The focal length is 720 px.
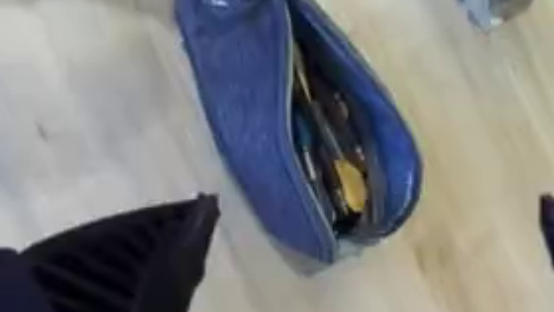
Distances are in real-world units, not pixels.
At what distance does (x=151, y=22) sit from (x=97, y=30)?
0.123 ft

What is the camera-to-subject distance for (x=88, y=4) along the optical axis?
51.4 cm

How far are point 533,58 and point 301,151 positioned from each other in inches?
11.50

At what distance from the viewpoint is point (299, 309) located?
53.1cm

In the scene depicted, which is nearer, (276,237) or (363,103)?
(363,103)

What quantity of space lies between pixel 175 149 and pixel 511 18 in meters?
0.357

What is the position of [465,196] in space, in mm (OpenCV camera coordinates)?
(163, 35, 610)

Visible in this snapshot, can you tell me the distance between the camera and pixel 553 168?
657 millimetres

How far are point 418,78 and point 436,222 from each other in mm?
125

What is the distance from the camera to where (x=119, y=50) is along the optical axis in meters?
0.516

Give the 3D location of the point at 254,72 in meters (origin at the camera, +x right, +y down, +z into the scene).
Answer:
(-0.014, -0.055, 0.480)

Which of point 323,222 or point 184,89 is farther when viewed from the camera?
point 184,89

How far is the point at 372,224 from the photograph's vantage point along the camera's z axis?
1.725 ft

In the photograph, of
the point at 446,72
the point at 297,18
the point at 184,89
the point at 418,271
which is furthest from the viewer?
the point at 446,72

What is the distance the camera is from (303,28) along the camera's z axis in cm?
47.8

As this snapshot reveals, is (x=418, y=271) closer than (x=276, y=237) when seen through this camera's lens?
No

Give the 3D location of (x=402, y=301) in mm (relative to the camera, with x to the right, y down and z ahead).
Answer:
(99, 115, 565)

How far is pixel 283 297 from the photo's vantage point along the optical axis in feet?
1.732

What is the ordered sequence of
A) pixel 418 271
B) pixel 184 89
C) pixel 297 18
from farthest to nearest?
pixel 418 271 → pixel 184 89 → pixel 297 18

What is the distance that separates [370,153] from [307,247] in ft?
0.270

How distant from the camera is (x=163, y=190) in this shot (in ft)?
1.669

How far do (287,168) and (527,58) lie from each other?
0.326 metres

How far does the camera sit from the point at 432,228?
589 mm
